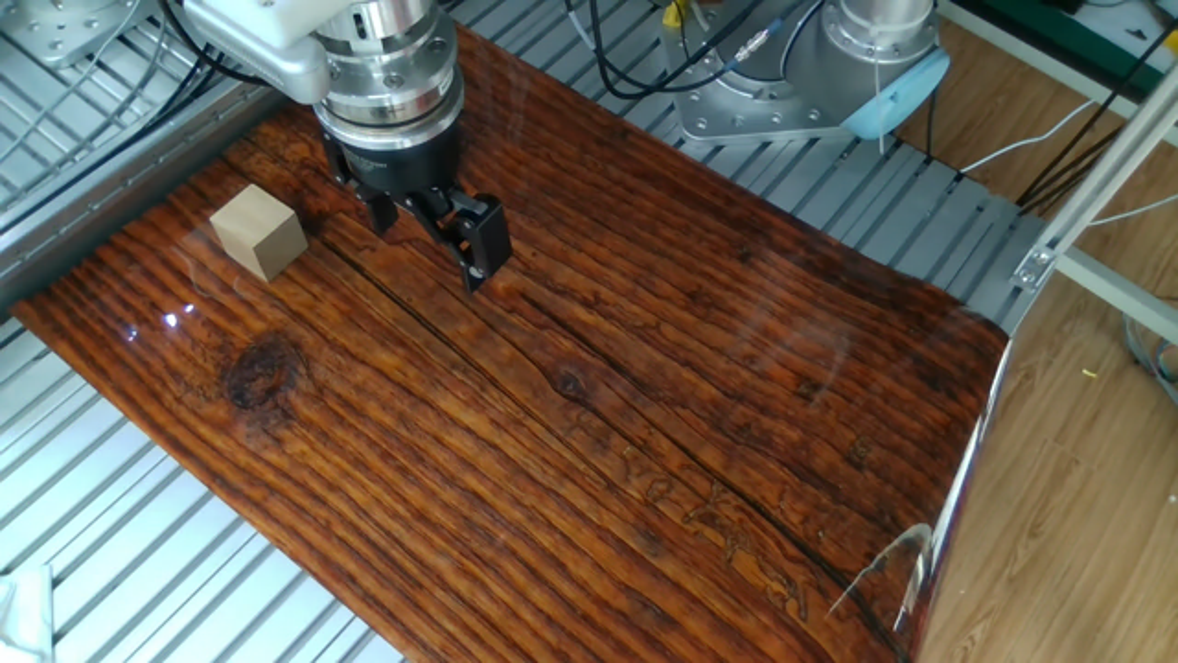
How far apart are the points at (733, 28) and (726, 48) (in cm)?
3.4
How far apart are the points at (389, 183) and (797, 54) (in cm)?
55.3
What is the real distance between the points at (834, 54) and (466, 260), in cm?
48.4
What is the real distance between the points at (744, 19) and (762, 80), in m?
0.08
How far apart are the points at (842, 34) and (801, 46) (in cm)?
6.8
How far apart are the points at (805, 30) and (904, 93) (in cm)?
12.6
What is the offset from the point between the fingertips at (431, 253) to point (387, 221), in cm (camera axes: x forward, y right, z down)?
0.8, -3.5, -2.5
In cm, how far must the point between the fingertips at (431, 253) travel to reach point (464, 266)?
6.7
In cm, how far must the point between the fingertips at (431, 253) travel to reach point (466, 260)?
7.3
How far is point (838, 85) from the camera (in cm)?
87.8
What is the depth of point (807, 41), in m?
0.89
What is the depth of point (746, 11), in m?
0.93
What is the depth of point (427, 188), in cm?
54.4
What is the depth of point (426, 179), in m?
0.53
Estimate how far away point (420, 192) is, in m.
0.55
